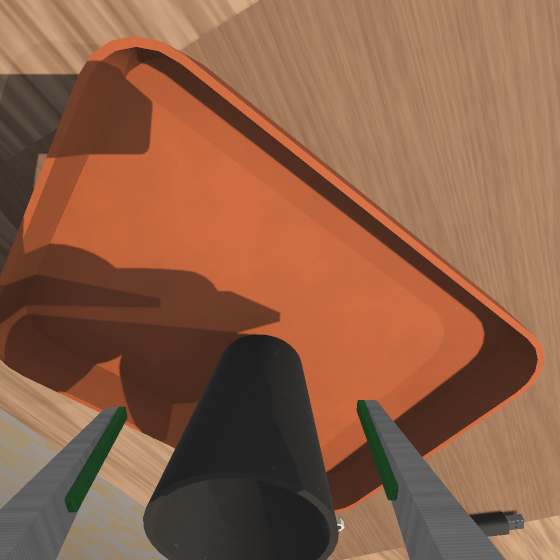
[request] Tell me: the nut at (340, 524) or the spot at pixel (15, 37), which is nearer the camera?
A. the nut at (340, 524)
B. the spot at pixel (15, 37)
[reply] B
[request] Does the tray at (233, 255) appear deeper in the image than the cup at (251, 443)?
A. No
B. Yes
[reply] B
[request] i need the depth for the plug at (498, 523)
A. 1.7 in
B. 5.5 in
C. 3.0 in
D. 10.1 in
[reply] D
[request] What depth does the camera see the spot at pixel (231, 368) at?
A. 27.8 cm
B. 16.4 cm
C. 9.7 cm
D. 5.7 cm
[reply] B
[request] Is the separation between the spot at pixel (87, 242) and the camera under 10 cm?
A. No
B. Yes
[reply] A
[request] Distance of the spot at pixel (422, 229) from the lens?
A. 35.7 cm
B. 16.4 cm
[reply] B
